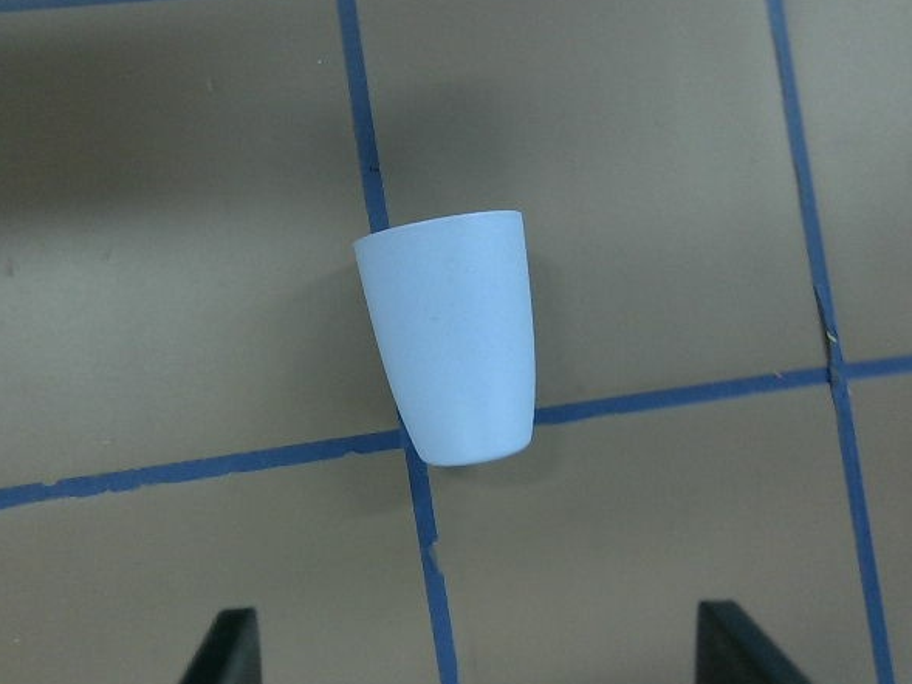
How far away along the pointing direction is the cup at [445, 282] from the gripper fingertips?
Roughly 14.3 centimeters.

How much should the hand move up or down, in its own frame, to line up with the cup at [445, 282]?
Up by 7.7 centimeters.

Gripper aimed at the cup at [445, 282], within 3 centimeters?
No.

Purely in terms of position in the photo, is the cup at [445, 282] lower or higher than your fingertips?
Higher.

